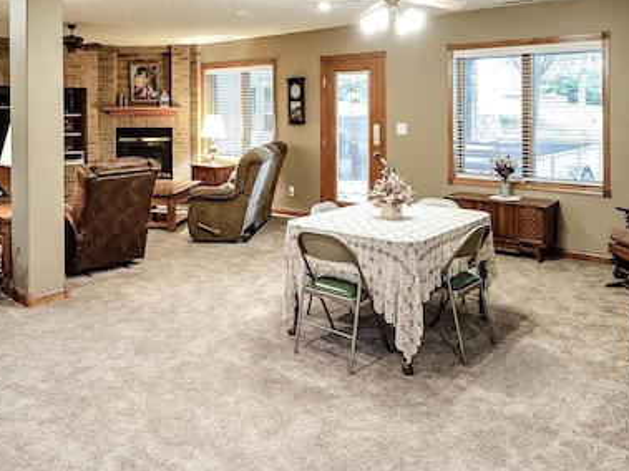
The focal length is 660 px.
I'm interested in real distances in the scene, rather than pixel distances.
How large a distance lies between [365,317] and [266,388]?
1.34 m

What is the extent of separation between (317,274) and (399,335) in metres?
0.75

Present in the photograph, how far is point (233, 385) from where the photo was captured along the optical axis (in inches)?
140

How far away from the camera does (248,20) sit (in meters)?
7.44

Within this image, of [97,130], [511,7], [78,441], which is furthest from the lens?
[97,130]

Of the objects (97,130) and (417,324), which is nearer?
(417,324)

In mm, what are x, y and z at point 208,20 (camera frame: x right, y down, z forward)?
(-1215, -2458, 7377)

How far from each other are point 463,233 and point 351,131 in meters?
4.38

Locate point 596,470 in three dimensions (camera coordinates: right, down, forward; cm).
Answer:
(112, 93, 282)

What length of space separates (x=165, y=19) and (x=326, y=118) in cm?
244

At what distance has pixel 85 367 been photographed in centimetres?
378

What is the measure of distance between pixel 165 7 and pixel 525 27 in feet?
12.0

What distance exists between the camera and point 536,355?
4103 millimetres

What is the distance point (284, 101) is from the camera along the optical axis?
29.2 feet

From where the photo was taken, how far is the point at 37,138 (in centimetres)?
488

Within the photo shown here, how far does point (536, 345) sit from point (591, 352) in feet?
1.00

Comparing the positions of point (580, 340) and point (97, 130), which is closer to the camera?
point (580, 340)

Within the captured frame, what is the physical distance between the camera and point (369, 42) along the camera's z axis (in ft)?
26.1

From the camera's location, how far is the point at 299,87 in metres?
8.68

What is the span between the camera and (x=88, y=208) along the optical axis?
18.1 ft

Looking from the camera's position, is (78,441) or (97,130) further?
(97,130)

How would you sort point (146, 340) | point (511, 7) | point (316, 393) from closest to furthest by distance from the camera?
1. point (316, 393)
2. point (146, 340)
3. point (511, 7)

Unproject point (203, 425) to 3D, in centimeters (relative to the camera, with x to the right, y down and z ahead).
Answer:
(-52, 87, 310)
